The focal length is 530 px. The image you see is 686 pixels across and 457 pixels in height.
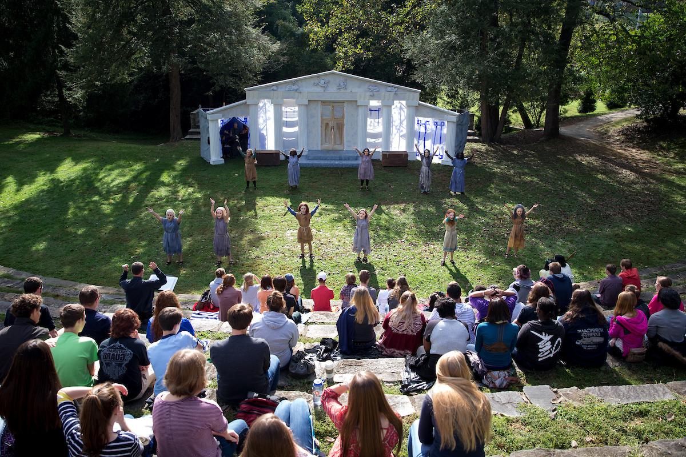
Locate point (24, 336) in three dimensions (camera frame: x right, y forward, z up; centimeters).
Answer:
(-344, 575, -117)

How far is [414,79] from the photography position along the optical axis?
2945cm

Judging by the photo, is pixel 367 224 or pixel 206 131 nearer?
pixel 367 224

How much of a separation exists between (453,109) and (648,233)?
19.4 m

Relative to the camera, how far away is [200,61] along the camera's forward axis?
83.3 ft

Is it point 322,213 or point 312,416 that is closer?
point 312,416

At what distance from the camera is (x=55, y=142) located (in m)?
26.0

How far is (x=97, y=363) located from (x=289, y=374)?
2255mm

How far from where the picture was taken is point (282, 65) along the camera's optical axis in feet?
107

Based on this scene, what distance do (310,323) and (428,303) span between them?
241 cm

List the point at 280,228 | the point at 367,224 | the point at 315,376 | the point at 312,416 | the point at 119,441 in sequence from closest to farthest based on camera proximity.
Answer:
the point at 119,441 → the point at 312,416 → the point at 315,376 → the point at 367,224 → the point at 280,228

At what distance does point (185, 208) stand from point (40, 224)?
14.6 feet

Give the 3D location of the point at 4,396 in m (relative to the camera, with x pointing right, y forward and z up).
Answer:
(-2.62, 4.13, -1.30)

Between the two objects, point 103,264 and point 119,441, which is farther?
point 103,264

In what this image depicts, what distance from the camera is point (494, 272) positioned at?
1365 centimetres

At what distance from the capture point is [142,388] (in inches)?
235

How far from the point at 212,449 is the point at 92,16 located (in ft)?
81.5

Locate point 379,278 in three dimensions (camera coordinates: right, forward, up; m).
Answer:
(0.91, 13.40, -1.26)

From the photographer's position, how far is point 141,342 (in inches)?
230

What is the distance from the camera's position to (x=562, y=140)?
2634 cm

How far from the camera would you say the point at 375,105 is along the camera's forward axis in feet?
77.6

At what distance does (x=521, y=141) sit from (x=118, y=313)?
25287 mm

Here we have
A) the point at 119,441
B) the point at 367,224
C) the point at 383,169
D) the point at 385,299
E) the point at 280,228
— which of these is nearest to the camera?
the point at 119,441
